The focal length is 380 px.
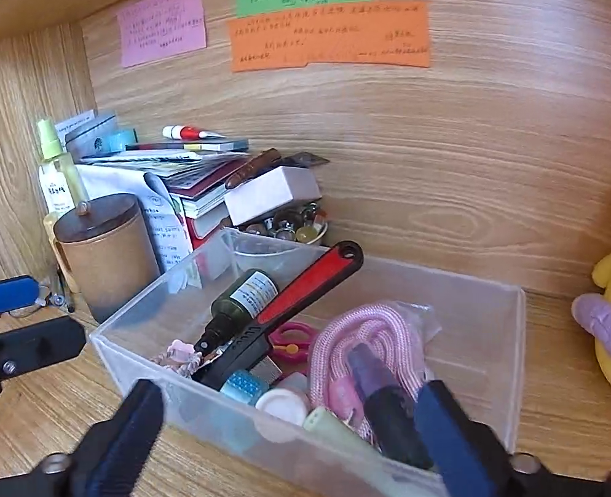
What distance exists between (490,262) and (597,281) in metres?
0.12

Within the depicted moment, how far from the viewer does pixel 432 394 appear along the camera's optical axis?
0.303 feet

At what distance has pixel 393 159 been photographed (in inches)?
14.19

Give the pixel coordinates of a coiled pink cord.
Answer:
(357,330)

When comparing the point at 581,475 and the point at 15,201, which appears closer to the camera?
the point at 581,475

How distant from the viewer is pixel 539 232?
1.052ft

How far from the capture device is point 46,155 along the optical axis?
322mm

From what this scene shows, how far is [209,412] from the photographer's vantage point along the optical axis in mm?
191

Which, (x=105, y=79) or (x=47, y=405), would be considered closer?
(x=47, y=405)

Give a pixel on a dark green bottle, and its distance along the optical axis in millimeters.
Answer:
(243,302), 300 millimeters

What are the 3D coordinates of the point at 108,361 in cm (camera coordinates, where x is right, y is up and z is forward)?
(-13.6, -7.6, 22.9)

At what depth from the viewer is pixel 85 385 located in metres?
0.28

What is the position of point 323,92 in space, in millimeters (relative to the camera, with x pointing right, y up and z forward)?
(18, 156, 358)

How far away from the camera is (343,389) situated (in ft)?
0.73

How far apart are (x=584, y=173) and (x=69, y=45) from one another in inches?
25.49

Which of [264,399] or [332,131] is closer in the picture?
[264,399]

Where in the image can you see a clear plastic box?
(511, 373)

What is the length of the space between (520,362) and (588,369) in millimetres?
145

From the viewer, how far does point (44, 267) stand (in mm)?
452

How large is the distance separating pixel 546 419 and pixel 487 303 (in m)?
0.10
